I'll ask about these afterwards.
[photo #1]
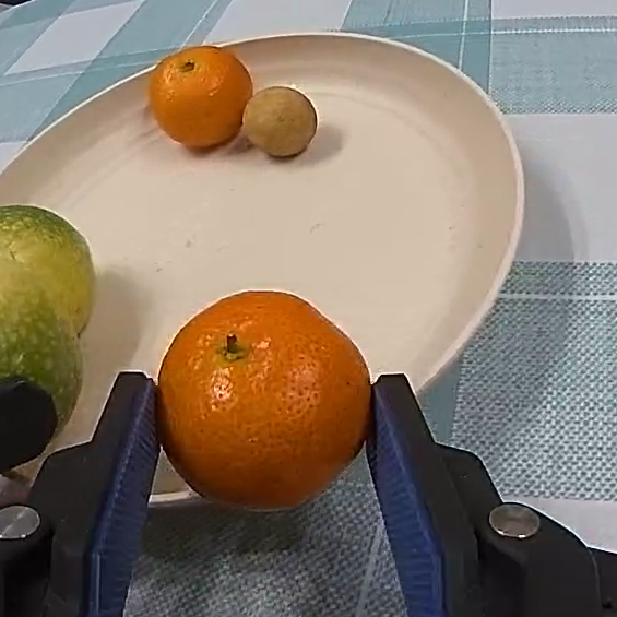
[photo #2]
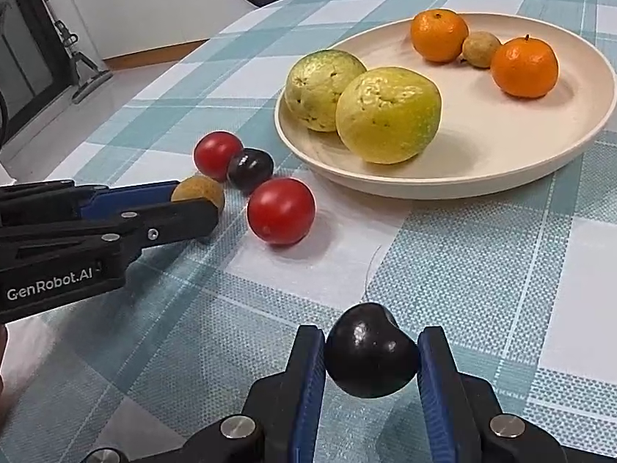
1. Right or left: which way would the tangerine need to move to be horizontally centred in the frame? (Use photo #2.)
left
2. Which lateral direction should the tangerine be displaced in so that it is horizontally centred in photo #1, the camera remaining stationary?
right
